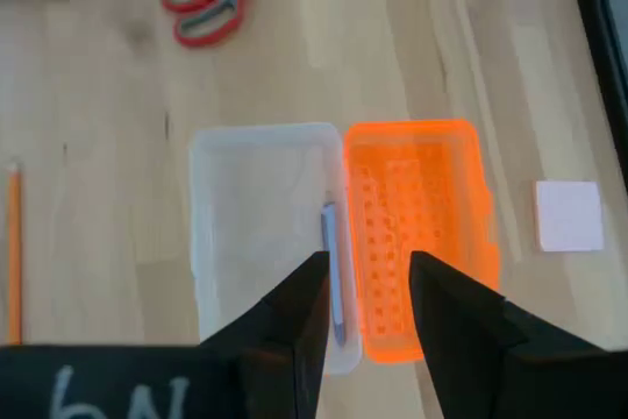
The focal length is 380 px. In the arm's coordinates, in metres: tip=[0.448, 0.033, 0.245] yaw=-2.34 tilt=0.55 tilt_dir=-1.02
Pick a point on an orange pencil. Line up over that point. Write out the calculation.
Orange pencil: pixel (16, 176)
Going straight down, the gripper lands at: (298, 275)
Gap right in the picture ~ -0.248 m
Gap up in the picture ~ 0.083 m
Picture right, in the arm's axes = (cos(yaw), sin(yaw)) = (cos(-2.34), sin(-2.34)) = (-0.696, -0.718)
Picture up, in the arm's axes = (-sin(yaw), cos(yaw)) = (0.718, -0.696)
Move = gap right * picture right + gap up * picture up = -0.248 * (-0.696, -0.718) + 0.083 * (0.718, -0.696) = (0.232, 0.120) m
Goal = tip + move = (0.448, 0.033) + (0.232, 0.120) = (0.680, 0.153) m
Length of the move = sqrt(0.232**2 + 0.120**2) = 0.261 m
Lined up to begin with (within 0.02 m)? 0.261 >= 0.02, so no
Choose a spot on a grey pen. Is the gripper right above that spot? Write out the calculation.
Grey pen: pixel (328, 210)
Going straight down, the gripper lands at: (298, 275)
Gap right in the picture ~ 0.026 m
Gap up in the picture ~ 0.060 m
Picture right, in the arm's axes = (cos(yaw), sin(yaw)) = (cos(-2.34), sin(-2.34)) = (-0.696, -0.718)
Picture up, in the arm's axes = (-sin(yaw), cos(yaw)) = (0.718, -0.696)
Move = gap right * picture right + gap up * picture up = 0.026 * (-0.696, -0.718) + 0.060 * (0.718, -0.696) = (0.025, -0.060) m
Goal = tip + move = (0.448, 0.033) + (0.025, -0.060) = (0.473, -0.027) m
Length of the move = sqrt(0.025**2 + (-0.060)**2) = 0.065 m
Lined up (within 0.02 m)? 0.065 >= 0.02, so no
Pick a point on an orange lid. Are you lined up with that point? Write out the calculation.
Orange lid: pixel (419, 196)
Going straight down, the gripper lands at: (298, 275)
Gap right in the picture ~ 0.120 m
Gap up in the picture ~ 0.079 m
Picture right, in the arm's axes = (cos(yaw), sin(yaw)) = (cos(-2.34), sin(-2.34)) = (-0.696, -0.718)
Picture up, in the arm's axes = (-sin(yaw), cos(yaw)) = (0.718, -0.696)
Move = gap right * picture right + gap up * picture up = 0.120 * (-0.696, -0.718) + 0.079 * (0.718, -0.696) = (-0.027, -0.141) m
Goal = tip + move = (0.448, 0.033) + (-0.027, -0.141) = (0.421, -0.108) m
Length of the move = sqrt((-0.027)**2 + (-0.141)**2) = 0.144 m
Lined up (within 0.02 m)? 0.144 >= 0.02, so no
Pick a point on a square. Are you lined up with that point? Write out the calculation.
Square: pixel (569, 201)
Going straight down, the gripper lands at: (298, 275)
Gap right in the picture ~ 0.293 m
Gap up in the picture ~ 0.079 m
Picture right, in the arm's axes = (cos(yaw), sin(yaw)) = (cos(-2.34), sin(-2.34)) = (-0.696, -0.718)
Picture up, in the arm's axes = (-sin(yaw), cos(yaw)) = (0.718, -0.696)
Move = gap right * picture right + gap up * picture up = 0.293 * (-0.696, -0.718) + 0.079 * (0.718, -0.696) = (-0.147, -0.265) m
Goal = tip + move = (0.448, 0.033) + (-0.147, -0.265) = (0.301, -0.232) m
Length of the move = sqrt((-0.147)**2 + (-0.265)**2) = 0.303 m
Lined up (within 0.02 m)? 0.303 >= 0.02, so no
